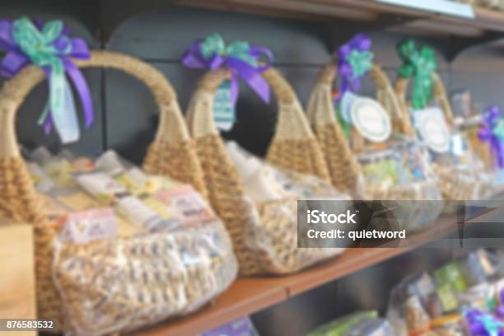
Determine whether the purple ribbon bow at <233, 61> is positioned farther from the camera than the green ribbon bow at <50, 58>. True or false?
True.
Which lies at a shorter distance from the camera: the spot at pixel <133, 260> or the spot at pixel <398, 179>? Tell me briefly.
It looks like the spot at pixel <133, 260> is nearer.
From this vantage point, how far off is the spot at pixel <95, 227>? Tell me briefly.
Somewhere near 127 cm.
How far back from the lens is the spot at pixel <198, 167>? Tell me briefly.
I'd estimate 145 cm.
